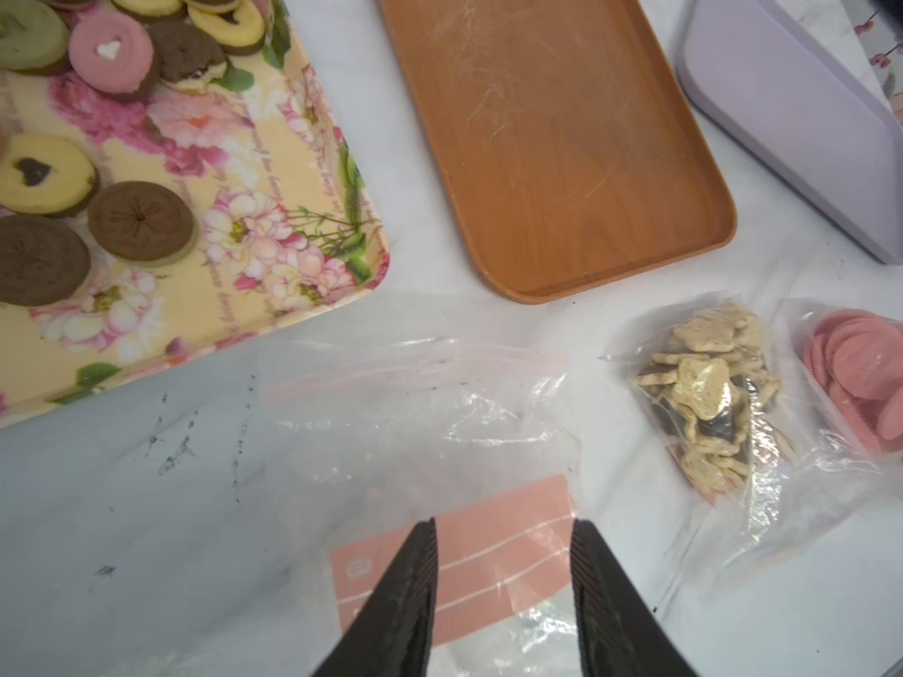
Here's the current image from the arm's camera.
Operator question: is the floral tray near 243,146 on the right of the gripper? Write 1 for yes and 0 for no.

0

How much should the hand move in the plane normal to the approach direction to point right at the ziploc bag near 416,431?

left by 41 millimeters, down by 29 millimeters

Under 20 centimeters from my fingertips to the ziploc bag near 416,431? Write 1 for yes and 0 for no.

1

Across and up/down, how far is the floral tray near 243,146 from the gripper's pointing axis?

left by 122 millimeters, up by 79 millimeters

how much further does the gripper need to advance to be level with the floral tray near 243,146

131 millimeters

